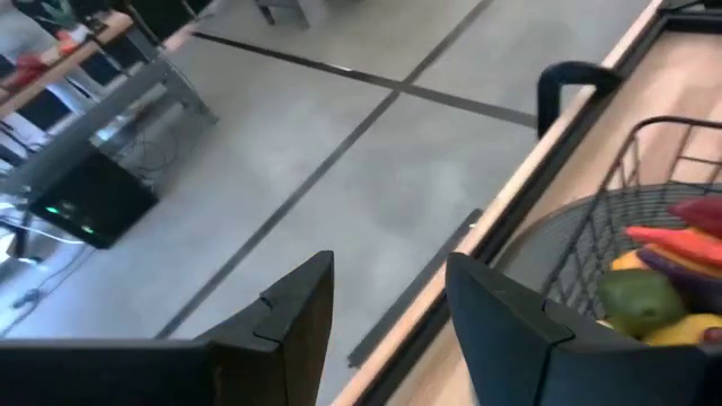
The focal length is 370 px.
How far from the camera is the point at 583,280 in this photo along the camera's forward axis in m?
0.35

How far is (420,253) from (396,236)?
5.34 inches

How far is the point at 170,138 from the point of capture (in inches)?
110.54

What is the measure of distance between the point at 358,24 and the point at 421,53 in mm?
823

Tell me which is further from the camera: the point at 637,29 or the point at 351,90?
the point at 351,90

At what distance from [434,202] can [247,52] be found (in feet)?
8.45

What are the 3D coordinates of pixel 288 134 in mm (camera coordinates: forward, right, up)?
(2254, -464, 440)

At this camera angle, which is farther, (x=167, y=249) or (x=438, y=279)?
(x=167, y=249)

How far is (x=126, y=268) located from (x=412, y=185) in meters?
1.70

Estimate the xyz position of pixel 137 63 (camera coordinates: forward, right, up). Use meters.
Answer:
(2.470, -1.546, 0.973)

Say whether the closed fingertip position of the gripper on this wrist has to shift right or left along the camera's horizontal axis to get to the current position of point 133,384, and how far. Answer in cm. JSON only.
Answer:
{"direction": "left", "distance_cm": 3.2}

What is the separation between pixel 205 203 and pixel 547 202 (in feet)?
6.84

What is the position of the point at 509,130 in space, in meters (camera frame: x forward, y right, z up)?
(1.609, 0.644, 0.335)

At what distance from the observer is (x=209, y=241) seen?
1941mm

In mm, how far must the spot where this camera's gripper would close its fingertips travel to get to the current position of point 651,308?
236

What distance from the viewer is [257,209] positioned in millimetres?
1947

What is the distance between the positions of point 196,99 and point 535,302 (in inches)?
117.54

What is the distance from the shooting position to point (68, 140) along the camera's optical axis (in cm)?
222.2

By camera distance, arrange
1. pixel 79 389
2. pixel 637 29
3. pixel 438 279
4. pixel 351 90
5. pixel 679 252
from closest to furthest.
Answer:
pixel 79 389
pixel 679 252
pixel 438 279
pixel 637 29
pixel 351 90

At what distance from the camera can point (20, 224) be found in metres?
2.30

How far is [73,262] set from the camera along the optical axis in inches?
92.13

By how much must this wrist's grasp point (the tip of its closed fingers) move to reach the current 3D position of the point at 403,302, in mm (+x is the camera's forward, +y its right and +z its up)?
(1218, 135, -332)

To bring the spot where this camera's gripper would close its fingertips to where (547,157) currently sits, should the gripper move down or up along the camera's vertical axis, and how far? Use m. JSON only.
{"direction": "up", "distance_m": 0.079}

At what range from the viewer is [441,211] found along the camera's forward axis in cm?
149.1

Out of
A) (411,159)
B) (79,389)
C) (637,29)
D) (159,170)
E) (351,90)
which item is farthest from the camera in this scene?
(159,170)

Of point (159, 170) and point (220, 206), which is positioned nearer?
point (220, 206)

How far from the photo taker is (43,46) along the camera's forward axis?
85.71 inches
